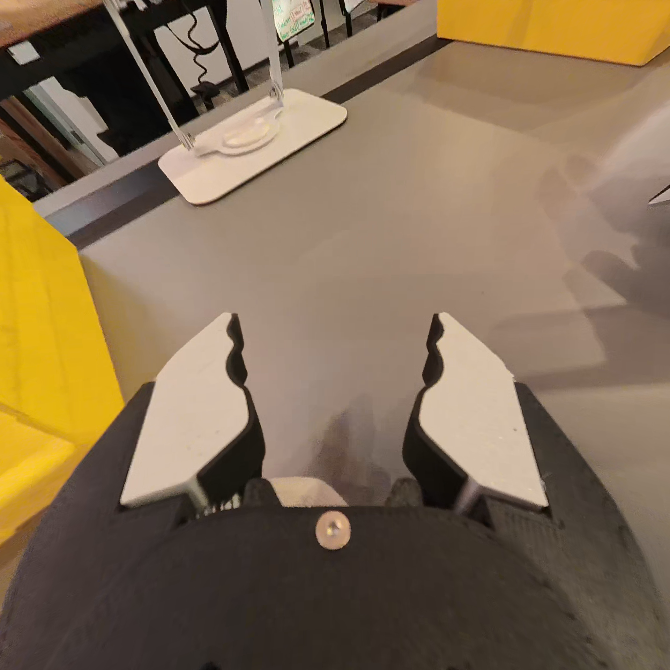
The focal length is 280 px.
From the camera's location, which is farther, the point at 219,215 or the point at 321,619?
the point at 219,215

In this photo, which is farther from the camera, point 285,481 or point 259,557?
point 285,481

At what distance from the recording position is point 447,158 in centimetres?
27.2

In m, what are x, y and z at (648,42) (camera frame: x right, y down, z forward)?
(0.297, -0.277, 0.266)

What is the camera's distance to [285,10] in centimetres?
108.1

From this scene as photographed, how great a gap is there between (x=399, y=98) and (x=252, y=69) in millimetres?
4770

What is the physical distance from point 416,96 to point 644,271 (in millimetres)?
315

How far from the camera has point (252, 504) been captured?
5.6 cm

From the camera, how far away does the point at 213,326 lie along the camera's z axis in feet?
0.365

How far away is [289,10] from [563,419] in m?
1.631

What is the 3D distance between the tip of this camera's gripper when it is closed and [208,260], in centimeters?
18.3

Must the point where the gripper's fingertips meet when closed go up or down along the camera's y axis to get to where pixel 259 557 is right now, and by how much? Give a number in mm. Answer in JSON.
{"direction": "down", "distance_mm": 47}

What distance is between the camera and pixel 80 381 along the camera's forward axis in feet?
0.558

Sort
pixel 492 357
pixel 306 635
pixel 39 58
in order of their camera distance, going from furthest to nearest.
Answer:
pixel 39 58, pixel 492 357, pixel 306 635

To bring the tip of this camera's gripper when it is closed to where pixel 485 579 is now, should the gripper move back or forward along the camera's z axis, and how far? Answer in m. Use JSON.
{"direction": "back", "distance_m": 0.099}

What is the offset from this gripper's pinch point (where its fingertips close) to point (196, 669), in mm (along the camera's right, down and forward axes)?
(-18, 53, -107)

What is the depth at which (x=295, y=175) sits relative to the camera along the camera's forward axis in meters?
0.310

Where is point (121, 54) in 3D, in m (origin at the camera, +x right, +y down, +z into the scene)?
(-1.028, -1.347, 1.352)

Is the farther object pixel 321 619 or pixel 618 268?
pixel 618 268

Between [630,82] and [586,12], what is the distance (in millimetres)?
87

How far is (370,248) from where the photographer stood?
234mm

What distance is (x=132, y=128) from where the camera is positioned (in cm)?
153.4

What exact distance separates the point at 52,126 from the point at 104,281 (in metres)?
4.533

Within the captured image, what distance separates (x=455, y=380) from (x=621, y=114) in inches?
13.83

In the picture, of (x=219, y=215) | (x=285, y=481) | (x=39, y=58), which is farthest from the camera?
(x=39, y=58)

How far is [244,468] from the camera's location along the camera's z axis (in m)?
0.071

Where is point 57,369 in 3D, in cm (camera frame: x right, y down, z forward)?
(-15.5, 1.9, 15.7)
